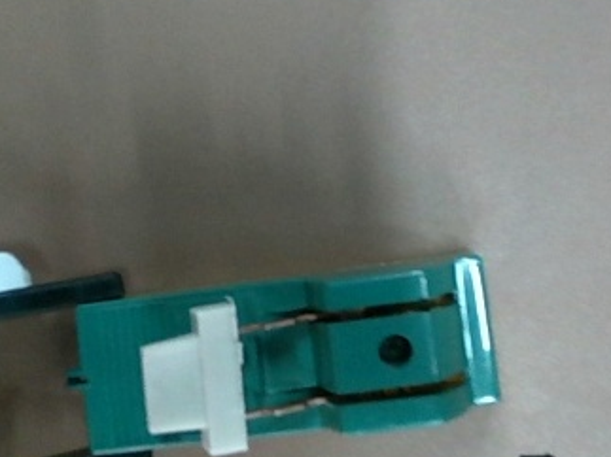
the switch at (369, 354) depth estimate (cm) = 19.1
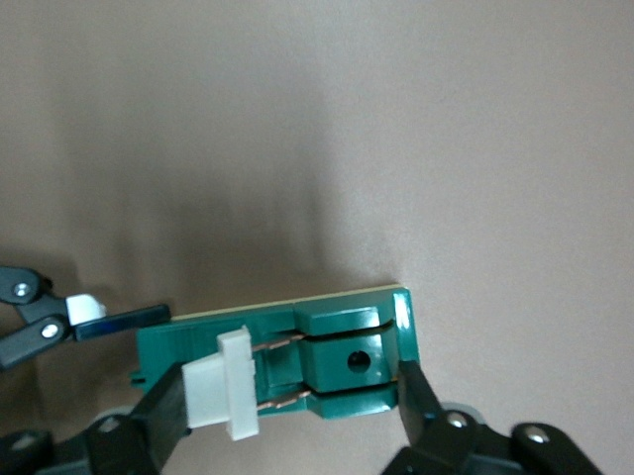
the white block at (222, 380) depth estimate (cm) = 13.9
